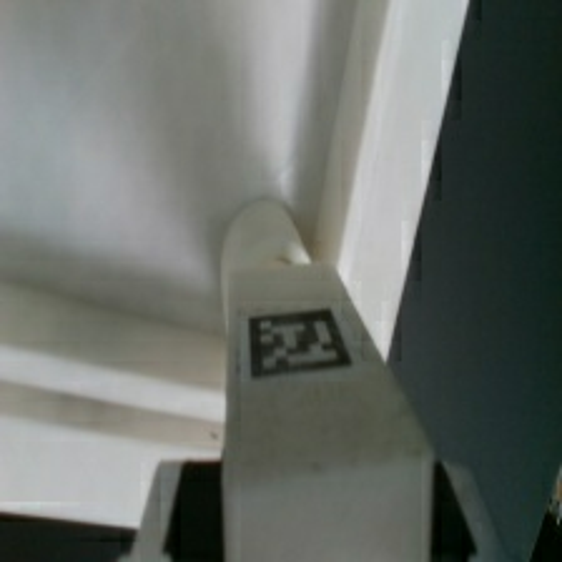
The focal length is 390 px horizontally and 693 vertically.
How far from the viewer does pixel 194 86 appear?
13.6 cm

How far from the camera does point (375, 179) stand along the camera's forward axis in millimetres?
130

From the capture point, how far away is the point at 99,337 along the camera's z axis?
0.136 meters

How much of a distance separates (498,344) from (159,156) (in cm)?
16.6

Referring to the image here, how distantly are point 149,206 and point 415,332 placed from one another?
12.0 cm

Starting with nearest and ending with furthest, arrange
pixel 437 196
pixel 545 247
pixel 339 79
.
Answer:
pixel 339 79 → pixel 437 196 → pixel 545 247

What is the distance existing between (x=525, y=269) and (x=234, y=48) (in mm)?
150

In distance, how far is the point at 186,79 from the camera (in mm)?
135

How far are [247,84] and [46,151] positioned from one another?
0.067 m

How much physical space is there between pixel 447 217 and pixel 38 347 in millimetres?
159

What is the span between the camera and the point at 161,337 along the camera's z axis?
147mm

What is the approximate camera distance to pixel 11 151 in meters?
0.127

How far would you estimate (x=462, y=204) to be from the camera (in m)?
0.175

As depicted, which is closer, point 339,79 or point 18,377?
point 18,377

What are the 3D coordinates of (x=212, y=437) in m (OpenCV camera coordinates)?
(-0.026, 0.032, 0.141)

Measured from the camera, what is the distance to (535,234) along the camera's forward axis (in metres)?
0.188

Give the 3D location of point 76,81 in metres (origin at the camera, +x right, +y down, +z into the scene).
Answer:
(-0.067, -0.035, 0.127)

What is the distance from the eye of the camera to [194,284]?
0.150 meters

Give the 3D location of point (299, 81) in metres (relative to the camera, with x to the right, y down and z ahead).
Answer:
(0.005, -0.040, 0.144)

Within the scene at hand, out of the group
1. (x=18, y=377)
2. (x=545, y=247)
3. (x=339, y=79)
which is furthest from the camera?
(x=545, y=247)

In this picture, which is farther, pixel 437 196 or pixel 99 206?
pixel 437 196

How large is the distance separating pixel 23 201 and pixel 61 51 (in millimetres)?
31

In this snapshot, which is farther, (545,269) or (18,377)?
(545,269)
